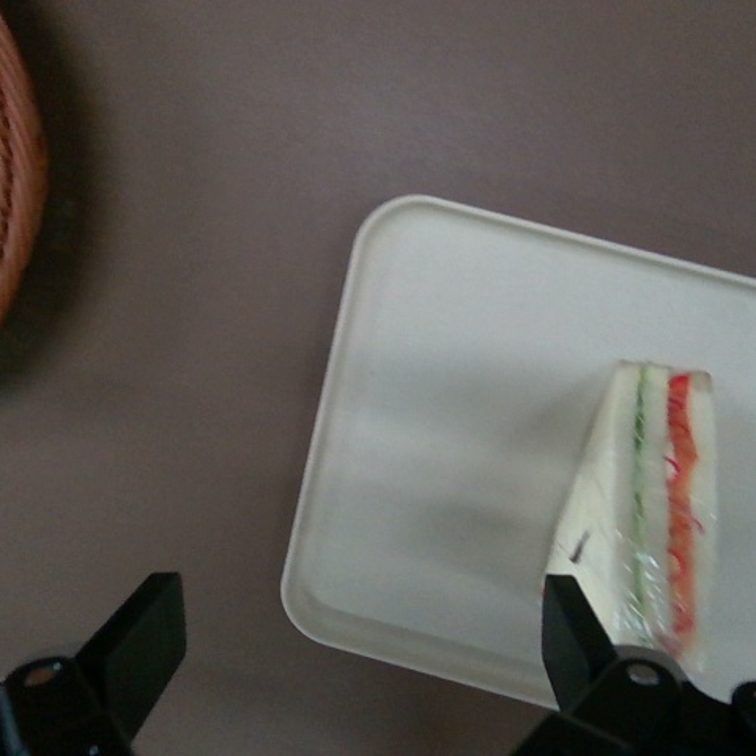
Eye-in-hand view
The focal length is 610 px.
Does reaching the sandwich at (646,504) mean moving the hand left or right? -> right
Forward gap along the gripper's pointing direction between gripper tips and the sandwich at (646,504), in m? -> 0.088
